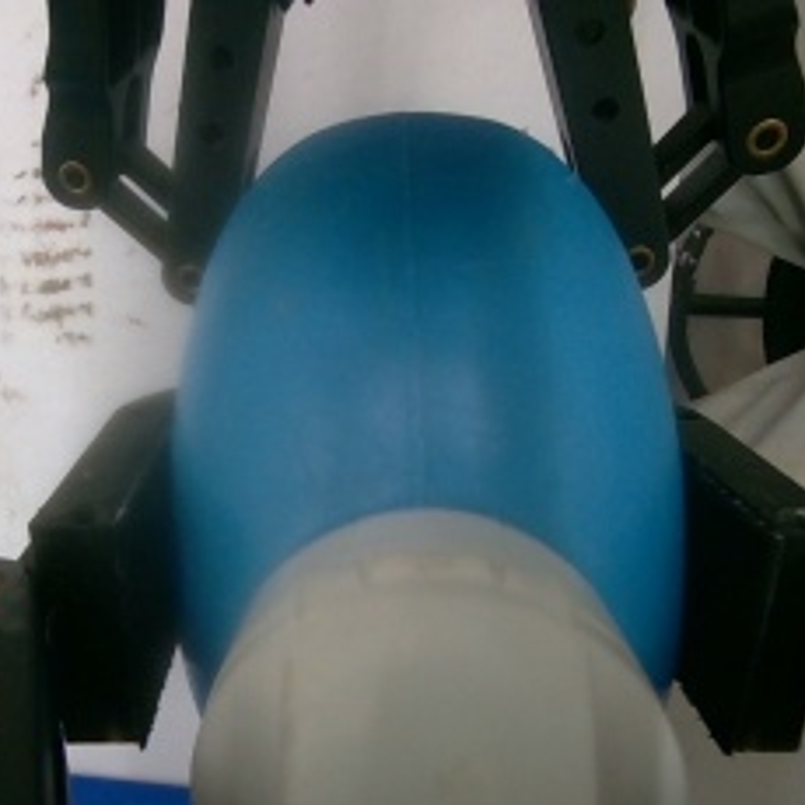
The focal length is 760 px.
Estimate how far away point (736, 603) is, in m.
0.08
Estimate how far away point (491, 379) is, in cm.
7.1
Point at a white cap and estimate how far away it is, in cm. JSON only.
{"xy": [435, 708], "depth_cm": 5.4}
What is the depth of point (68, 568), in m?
0.07
